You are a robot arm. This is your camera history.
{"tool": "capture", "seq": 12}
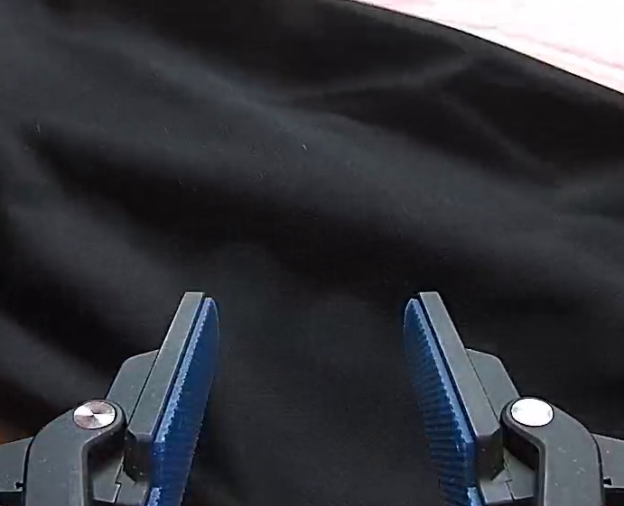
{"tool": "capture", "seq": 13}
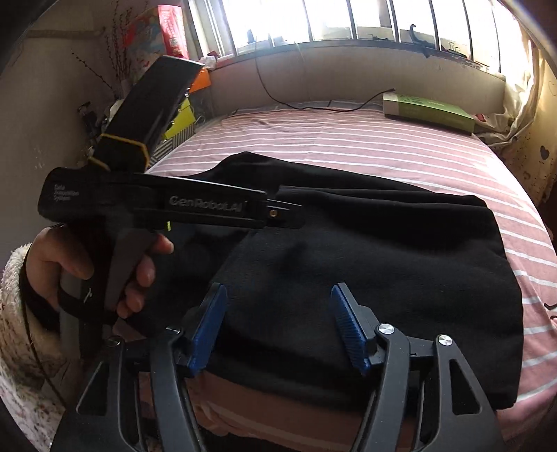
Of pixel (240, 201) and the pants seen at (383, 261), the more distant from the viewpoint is the pants seen at (383, 261).
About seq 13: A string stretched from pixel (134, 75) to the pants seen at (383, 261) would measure 899 mm.
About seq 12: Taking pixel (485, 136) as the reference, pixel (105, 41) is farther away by 39 mm.
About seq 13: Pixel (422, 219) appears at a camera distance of 156 mm.
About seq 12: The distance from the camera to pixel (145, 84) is 212 mm.
